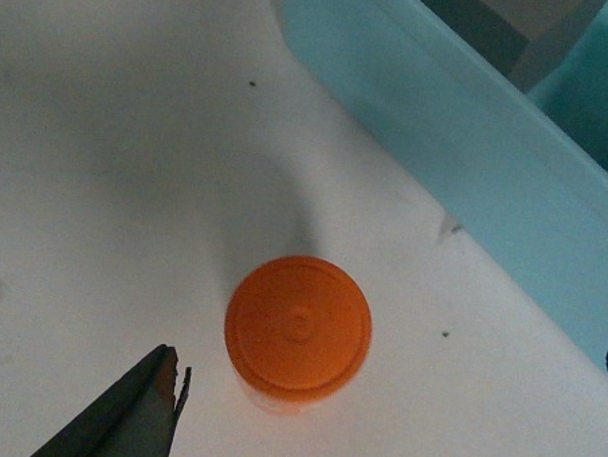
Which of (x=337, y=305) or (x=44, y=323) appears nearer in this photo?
(x=337, y=305)

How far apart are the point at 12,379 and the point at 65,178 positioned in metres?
0.094

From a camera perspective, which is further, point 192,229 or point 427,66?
point 192,229

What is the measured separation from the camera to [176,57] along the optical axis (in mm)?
296

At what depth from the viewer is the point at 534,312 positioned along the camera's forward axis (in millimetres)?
254

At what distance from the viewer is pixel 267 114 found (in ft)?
0.937

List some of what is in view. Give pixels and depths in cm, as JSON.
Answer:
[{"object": "cylinder", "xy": [298, 331], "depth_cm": 16.4}]

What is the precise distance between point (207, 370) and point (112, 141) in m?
0.124

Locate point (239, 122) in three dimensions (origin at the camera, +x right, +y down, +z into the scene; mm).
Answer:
(-34, -55, 282)

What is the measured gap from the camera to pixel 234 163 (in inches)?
10.74

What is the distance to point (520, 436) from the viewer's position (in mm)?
232

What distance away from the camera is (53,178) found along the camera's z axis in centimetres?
26.2

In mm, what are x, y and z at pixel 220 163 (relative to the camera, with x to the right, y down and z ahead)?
(-42, -33, 272)

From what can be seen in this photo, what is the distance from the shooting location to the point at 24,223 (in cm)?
25.2

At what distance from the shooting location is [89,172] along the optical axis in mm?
264

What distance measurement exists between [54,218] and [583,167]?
22.4 cm

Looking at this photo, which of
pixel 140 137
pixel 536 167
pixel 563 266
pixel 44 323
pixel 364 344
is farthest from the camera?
pixel 140 137

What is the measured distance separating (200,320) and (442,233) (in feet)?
0.410
